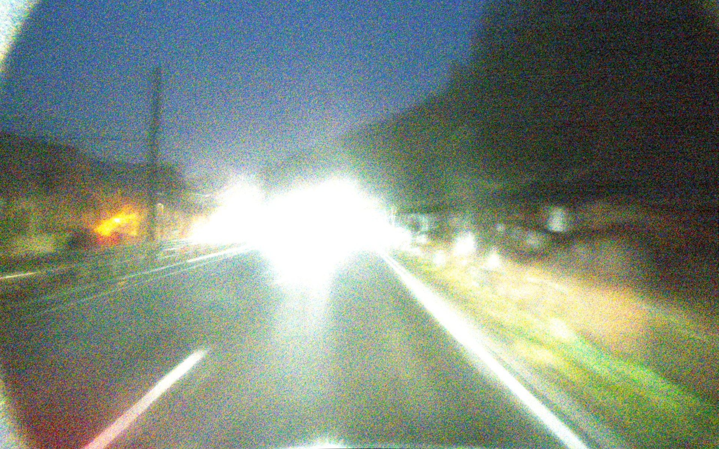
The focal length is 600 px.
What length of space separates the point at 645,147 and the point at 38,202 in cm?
6709

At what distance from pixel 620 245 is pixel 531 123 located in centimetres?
1852

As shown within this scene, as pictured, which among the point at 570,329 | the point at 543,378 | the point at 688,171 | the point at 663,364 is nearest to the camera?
the point at 663,364

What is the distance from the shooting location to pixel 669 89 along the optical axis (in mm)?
14155

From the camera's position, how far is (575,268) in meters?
7.81

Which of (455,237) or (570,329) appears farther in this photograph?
(455,237)

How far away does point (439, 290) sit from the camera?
1334 centimetres

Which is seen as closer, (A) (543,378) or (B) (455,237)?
(A) (543,378)

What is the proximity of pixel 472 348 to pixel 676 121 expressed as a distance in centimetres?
1114

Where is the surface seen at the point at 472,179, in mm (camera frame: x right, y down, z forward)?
(6894, -2560, 38871)

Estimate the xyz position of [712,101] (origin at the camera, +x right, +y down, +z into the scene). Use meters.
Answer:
(7.62, -2.49, 13.27)

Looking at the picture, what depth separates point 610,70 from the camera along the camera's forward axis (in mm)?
17328

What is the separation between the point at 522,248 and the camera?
34.9ft

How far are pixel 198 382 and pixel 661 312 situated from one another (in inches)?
177

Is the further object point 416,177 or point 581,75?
point 416,177

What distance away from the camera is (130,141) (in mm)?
32425

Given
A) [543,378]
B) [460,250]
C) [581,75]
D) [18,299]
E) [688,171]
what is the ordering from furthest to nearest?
[581,75] > [460,250] > [18,299] > [688,171] > [543,378]

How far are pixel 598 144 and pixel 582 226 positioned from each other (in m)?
11.5

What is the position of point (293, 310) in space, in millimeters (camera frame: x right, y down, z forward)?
(-1245, 1472, 10430)

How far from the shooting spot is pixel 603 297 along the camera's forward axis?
6887 mm

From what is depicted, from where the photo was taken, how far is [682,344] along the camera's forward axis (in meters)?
5.27

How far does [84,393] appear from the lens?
17.5 feet

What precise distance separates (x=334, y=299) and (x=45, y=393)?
7.34m
